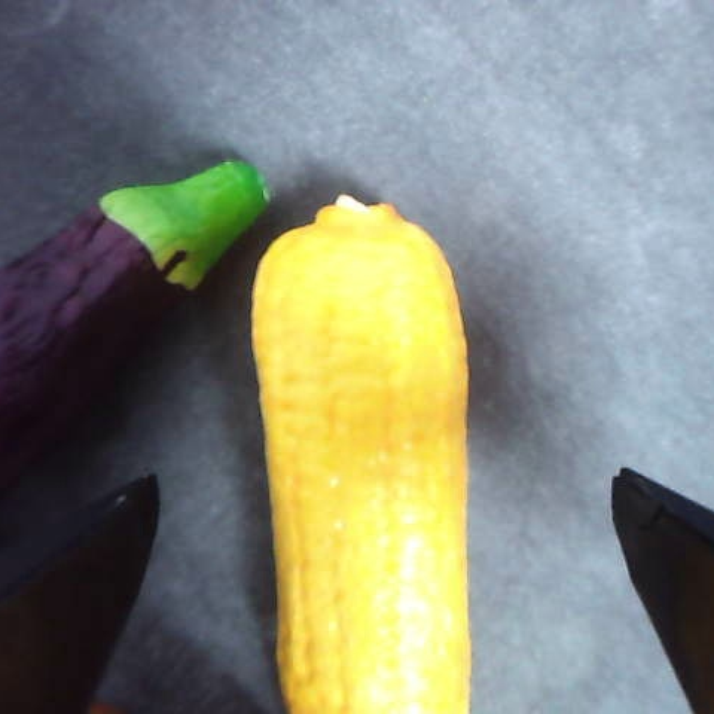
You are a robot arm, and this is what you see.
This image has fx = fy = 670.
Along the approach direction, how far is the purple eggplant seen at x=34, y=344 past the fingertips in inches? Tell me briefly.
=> Something like 0.4 inches.
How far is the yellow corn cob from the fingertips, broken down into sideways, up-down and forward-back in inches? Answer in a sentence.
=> Move the gripper 0.2 inches to the left, 0.4 inches up and 0.1 inches back.
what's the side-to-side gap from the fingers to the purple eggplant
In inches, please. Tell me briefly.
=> Estimate: 2.7 inches to the left.
